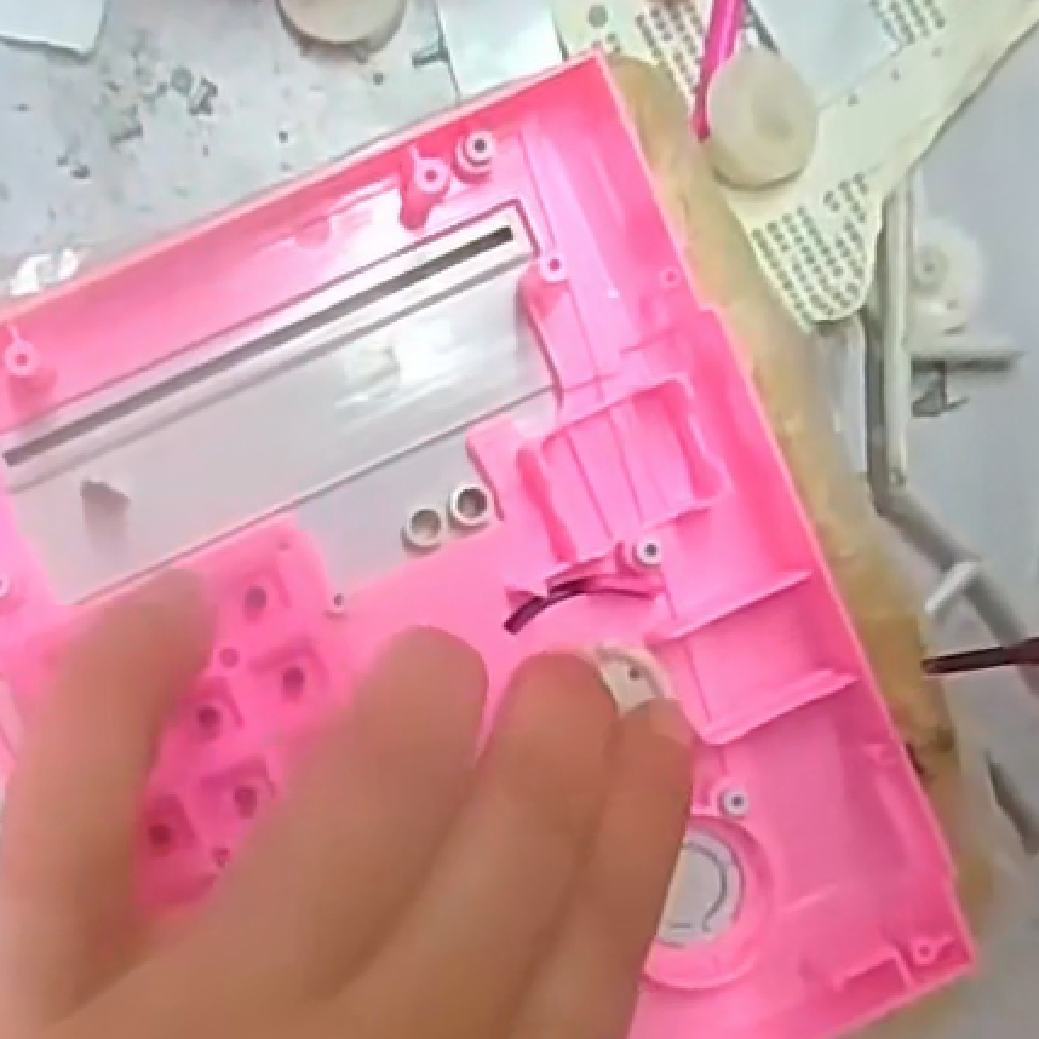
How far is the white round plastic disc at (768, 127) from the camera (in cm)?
24.9
